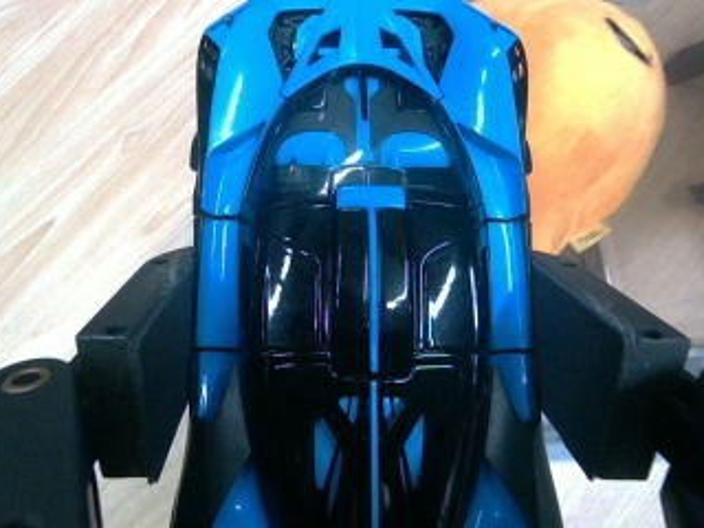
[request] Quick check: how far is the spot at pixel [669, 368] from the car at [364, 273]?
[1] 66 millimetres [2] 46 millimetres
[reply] 2
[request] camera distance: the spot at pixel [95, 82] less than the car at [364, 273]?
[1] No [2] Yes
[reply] 1
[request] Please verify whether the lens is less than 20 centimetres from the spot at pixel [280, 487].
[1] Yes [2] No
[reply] 1
